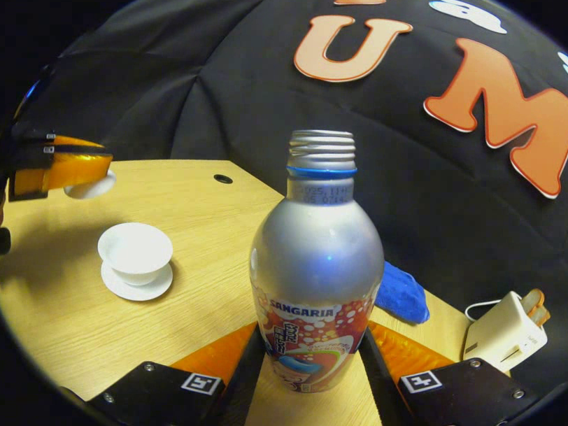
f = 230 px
Query: What is the distance between the camera and the surface at [372, 179]? Reply in plain English.
Result: Depth: 0.426 m.
Query: What is the distance between the camera and the surface at [338, 289]? Reply in plain English.
Result: Depth: 0.073 m.
Query: What is the distance between the camera and the surface at [299, 286]? Reply in plain English.
Result: Depth: 0.075 m.
Query: What is the distance between the camera and the surface at [385, 319]? Reply in plain English.
Result: Depth: 0.310 m.
